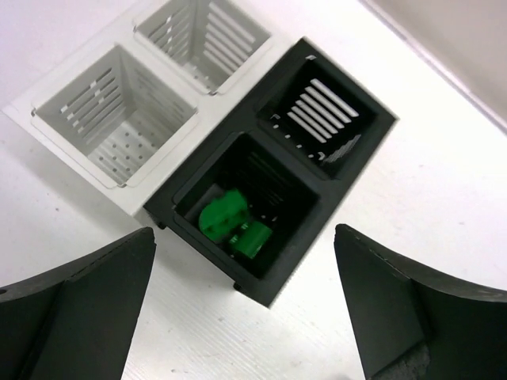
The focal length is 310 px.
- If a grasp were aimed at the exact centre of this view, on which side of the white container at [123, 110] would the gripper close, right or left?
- right
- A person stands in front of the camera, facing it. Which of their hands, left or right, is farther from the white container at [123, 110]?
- left
